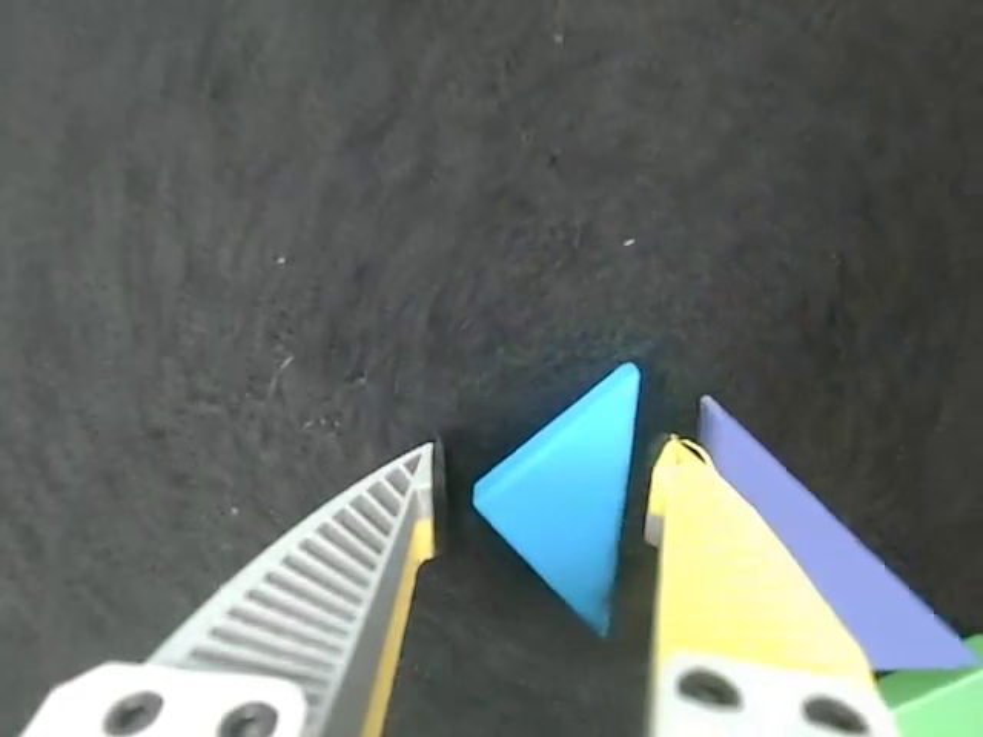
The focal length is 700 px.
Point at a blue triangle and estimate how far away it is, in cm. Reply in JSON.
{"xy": [569, 492], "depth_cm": 10.8}
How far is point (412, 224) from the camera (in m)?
0.10
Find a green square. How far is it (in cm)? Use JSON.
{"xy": [940, 705], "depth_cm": 11.5}
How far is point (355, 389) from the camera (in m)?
0.11
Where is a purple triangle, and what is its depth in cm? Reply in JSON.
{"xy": [814, 558], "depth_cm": 10.3}
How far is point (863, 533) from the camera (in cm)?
11.3
